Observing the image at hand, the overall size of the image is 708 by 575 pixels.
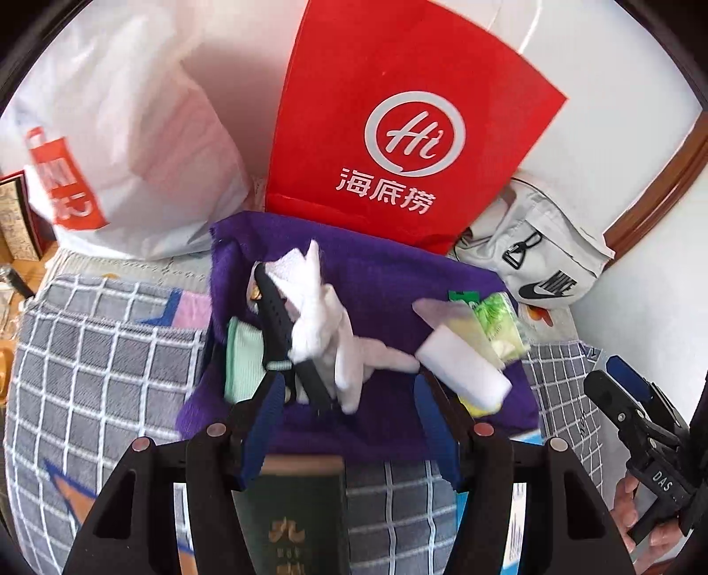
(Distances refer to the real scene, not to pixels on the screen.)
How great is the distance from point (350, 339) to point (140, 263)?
0.223 m

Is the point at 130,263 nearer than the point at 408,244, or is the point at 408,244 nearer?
the point at 130,263

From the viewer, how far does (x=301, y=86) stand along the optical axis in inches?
5.93

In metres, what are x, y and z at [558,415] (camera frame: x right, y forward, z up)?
(0.329, 0.309, -0.170)

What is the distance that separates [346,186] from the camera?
9.35 inches

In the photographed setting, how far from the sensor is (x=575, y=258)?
1.005 ft

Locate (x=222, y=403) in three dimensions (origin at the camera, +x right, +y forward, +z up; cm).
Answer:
(-9.1, 17.2, -6.9)

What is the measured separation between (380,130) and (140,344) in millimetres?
271

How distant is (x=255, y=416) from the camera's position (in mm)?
80

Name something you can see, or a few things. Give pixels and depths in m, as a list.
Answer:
- dark green booklet [292, 509]: 0.124 m
- folded mint-green cloth [244, 358]: 0.193 m
- purple towel [390, 283]: 0.300 m
- black strap [283, 327]: 0.208 m

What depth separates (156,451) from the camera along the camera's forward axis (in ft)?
0.203

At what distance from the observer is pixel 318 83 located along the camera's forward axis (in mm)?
149

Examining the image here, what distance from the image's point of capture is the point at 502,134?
6.88 inches

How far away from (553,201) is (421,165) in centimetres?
19.3

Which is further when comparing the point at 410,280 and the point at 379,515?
the point at 410,280

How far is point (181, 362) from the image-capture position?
19.3 cm

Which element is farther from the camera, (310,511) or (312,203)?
(312,203)

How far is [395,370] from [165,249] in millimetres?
244
